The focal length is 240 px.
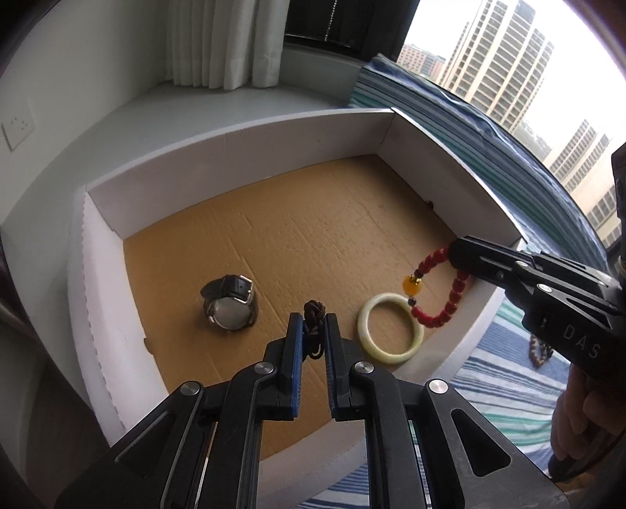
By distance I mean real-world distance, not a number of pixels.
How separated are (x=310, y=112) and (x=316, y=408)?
13.44 inches

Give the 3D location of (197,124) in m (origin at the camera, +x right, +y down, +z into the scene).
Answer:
(-0.229, -0.273, 0.395)

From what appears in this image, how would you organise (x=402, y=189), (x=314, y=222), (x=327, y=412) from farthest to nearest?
(x=402, y=189), (x=314, y=222), (x=327, y=412)

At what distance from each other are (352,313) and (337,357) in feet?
0.557

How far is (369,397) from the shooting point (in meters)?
0.067

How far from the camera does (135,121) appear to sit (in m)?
0.382

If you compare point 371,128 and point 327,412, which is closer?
point 327,412

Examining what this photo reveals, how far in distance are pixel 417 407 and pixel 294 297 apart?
7.61 inches

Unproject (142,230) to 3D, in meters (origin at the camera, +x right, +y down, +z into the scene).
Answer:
(-0.213, -0.037, 0.251)

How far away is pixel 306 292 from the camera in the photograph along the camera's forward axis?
25.4cm

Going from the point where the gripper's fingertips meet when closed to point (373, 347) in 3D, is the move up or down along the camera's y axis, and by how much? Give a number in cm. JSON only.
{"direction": "down", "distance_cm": 5.1}

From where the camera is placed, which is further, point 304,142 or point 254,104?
point 254,104

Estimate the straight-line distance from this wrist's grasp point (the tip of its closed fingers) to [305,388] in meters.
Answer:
0.114

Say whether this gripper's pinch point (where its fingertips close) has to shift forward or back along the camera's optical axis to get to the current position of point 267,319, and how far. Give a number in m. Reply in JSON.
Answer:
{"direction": "forward", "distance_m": 0.101}

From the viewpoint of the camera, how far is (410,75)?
0.457 metres

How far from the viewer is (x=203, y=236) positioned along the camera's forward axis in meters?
0.265

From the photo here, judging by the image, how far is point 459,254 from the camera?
124 millimetres

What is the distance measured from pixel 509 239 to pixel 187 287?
424 mm

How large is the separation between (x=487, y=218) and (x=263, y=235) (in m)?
0.319

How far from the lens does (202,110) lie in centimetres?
42.6

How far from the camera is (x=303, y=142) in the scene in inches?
12.11

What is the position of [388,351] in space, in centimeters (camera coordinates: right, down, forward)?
(8.2, 9.7, 23.3)

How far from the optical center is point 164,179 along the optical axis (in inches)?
8.77

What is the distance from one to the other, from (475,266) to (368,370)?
8.8 cm

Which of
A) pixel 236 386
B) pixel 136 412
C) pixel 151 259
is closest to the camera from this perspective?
pixel 236 386

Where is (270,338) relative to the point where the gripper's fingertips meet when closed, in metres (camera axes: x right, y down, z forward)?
(-0.039, 0.041, 0.092)

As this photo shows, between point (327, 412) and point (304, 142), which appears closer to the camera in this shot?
point (327, 412)
